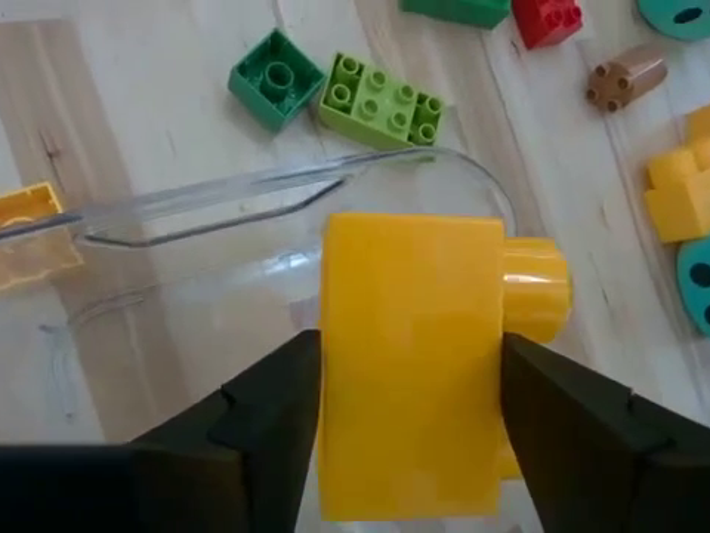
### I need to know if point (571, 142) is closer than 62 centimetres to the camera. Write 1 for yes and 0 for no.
1

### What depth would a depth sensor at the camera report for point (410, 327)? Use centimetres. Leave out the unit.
10.2

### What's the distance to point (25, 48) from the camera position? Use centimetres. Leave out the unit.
20.7

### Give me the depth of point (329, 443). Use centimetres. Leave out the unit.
10.2

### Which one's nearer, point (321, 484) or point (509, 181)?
point (321, 484)

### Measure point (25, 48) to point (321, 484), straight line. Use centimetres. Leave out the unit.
22.0

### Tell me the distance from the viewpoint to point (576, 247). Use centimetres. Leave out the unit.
30.2

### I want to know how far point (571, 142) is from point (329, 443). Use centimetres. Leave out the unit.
28.1

